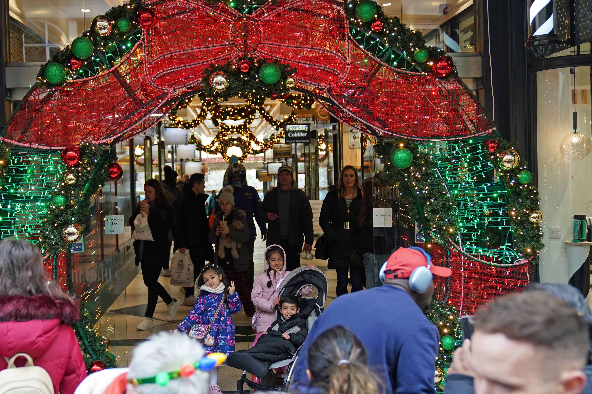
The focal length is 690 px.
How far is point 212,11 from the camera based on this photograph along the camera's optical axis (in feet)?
18.0

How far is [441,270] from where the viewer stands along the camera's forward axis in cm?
317

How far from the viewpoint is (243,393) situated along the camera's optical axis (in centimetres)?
550

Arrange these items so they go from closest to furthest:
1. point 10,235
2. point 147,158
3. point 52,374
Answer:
1. point 52,374
2. point 10,235
3. point 147,158

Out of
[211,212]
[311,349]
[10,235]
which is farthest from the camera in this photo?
[211,212]

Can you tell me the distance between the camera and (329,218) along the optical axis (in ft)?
25.6

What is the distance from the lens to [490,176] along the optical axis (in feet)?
18.4

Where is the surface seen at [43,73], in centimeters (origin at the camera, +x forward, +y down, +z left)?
(543, -99, 203)

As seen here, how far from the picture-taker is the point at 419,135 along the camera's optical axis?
5574mm

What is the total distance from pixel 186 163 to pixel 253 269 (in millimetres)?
18099

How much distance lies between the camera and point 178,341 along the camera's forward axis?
1764mm

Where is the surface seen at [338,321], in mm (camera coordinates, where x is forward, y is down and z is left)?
(2719, 487, -166)

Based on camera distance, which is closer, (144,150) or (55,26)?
(55,26)

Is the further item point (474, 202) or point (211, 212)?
point (211, 212)

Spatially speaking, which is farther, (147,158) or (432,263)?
(147,158)

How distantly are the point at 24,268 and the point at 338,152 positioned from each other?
11215mm

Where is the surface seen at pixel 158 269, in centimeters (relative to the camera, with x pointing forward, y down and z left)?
(787, 83, 158)

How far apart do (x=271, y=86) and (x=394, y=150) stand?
1102mm

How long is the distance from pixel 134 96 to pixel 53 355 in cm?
300

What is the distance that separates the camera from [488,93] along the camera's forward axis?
6.65 meters

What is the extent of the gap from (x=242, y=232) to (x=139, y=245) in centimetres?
175

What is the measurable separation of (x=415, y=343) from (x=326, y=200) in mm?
5282

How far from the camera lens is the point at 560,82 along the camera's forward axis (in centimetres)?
624
